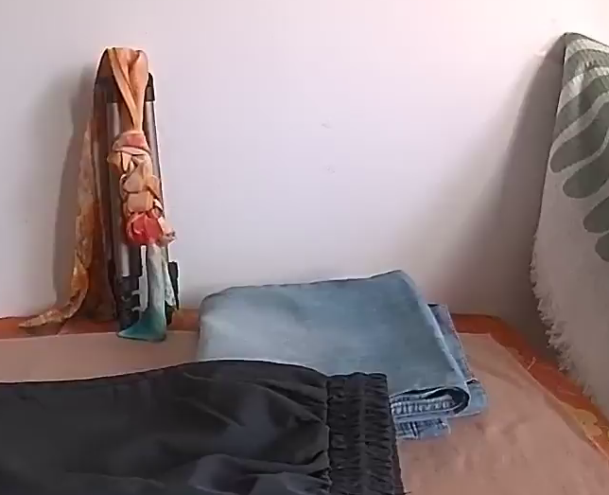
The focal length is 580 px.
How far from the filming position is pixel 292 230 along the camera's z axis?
732 millimetres

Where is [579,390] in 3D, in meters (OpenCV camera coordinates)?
(0.318, 0.137, 0.599)

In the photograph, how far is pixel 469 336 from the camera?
2.329 ft

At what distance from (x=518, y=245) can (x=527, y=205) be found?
0.058 m

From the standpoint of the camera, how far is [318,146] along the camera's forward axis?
28.12 inches

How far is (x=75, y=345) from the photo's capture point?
59.3cm

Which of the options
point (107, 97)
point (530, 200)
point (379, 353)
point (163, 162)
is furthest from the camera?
point (530, 200)

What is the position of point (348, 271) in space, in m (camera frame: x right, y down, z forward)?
(0.057, 0.029, 0.758)

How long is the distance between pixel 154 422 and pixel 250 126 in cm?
39.1

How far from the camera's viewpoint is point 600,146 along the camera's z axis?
0.672m

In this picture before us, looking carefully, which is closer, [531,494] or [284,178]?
[531,494]

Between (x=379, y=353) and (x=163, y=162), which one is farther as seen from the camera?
(x=163, y=162)

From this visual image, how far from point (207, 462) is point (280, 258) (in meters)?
0.400

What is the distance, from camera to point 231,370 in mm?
462

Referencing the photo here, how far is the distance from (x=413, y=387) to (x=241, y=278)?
32.8 centimetres

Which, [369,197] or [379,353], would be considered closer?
[379,353]

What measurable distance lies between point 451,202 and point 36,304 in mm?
557

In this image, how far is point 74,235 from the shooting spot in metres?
0.683

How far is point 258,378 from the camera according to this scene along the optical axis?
0.452m

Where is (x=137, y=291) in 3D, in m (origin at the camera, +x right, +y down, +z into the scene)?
(-0.182, 0.046, 0.620)

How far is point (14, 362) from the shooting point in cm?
54.3

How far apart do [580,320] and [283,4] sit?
1.649 feet

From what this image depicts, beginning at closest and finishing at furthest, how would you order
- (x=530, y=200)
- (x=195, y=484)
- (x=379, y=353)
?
(x=195, y=484) < (x=379, y=353) < (x=530, y=200)
